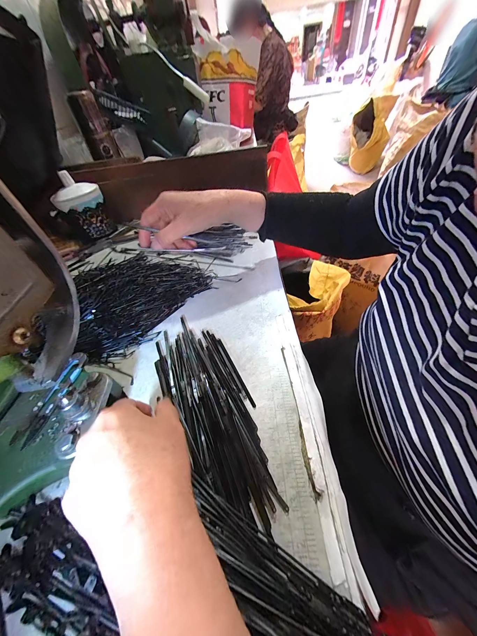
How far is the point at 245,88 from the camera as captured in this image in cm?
90.7

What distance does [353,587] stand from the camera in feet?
0.502

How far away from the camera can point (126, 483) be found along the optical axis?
0.423 feet

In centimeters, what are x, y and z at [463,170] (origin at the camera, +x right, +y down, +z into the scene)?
(16.3, -10.7, 16.6)

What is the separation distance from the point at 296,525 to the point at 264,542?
27 millimetres

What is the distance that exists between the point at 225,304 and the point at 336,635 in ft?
1.000

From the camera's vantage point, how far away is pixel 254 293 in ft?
1.162

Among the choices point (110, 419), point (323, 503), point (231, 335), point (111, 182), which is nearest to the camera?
point (110, 419)

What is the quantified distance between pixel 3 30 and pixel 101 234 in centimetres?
33.0

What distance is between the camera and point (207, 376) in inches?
10.24

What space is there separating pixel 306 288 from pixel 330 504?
0.618 m

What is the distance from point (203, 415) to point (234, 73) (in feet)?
4.057

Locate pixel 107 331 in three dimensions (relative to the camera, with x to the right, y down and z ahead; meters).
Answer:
(-0.182, 0.018, 0.317)

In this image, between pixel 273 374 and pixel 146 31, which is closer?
pixel 273 374

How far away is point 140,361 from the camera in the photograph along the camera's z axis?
29.3cm

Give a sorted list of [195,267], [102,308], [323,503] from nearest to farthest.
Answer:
[323,503] < [102,308] < [195,267]

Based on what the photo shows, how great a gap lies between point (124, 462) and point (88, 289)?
1.045ft

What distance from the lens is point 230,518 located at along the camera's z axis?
0.181 meters

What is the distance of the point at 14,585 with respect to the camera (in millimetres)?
167

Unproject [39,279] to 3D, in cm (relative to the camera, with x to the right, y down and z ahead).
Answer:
(-12.9, -2.5, 14.9)

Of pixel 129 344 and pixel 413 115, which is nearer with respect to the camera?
pixel 129 344

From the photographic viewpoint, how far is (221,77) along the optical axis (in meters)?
0.888

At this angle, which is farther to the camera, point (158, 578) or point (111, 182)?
point (111, 182)
